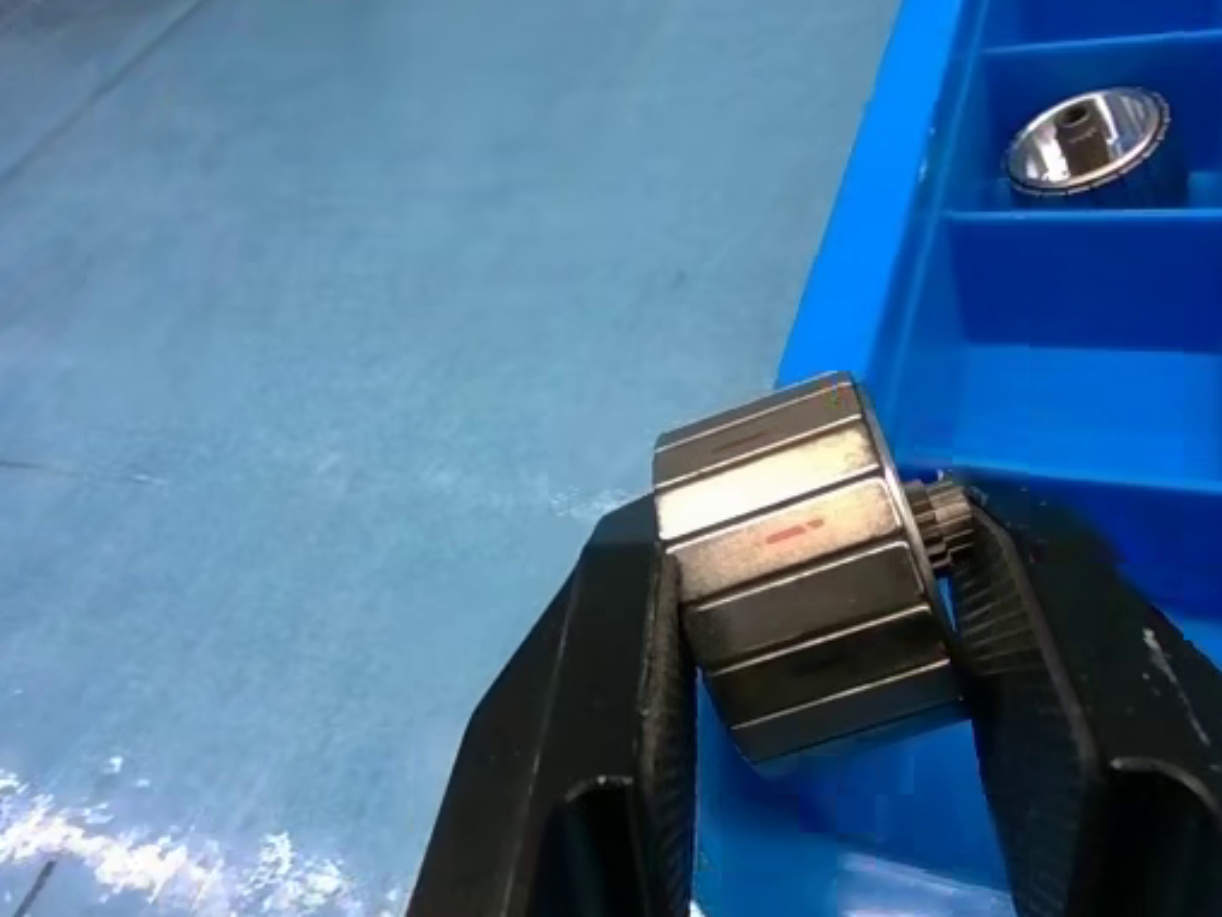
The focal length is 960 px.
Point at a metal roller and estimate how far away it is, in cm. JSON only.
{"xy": [1098, 148], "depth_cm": 19.7}
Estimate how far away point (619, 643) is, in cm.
7.2
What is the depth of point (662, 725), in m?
0.07
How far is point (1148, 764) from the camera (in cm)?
6.1
